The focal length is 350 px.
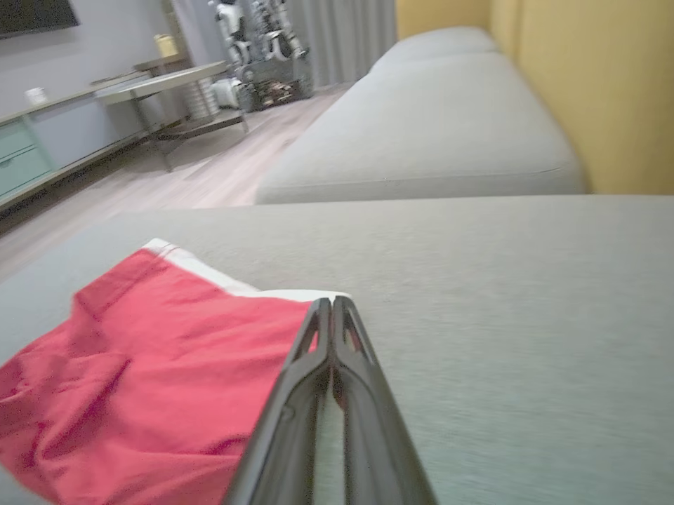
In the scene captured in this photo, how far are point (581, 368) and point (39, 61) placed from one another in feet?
10.239

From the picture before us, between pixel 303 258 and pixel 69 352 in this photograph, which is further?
pixel 303 258

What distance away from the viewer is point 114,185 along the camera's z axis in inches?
81.95

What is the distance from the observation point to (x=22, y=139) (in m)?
1.841

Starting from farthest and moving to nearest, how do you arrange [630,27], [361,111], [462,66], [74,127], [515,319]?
[74,127]
[462,66]
[361,111]
[630,27]
[515,319]

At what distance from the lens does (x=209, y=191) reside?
1.672 meters

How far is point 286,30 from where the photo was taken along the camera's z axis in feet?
10.194

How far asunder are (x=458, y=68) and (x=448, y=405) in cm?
115.5

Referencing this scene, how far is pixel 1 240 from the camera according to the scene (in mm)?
1705

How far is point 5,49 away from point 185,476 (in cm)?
297.2

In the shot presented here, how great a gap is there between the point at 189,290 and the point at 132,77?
9.697 feet

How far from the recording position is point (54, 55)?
7.410ft

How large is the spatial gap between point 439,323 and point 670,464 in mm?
127

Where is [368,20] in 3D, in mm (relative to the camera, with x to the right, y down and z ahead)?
(281, -2101, 3286)

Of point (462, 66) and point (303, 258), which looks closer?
point (303, 258)

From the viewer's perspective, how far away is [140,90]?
74.11 inches

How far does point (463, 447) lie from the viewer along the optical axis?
16.5 centimetres

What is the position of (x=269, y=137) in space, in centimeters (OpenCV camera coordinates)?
(-44.5, -75.2, 231.7)

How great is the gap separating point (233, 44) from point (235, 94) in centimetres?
55.4

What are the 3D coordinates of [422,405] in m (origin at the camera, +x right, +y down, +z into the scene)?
(0.047, 0.084, 0.186)

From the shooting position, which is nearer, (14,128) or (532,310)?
(532,310)

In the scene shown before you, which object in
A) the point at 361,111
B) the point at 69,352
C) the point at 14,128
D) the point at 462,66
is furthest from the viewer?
the point at 14,128

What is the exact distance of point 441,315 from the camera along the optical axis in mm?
235
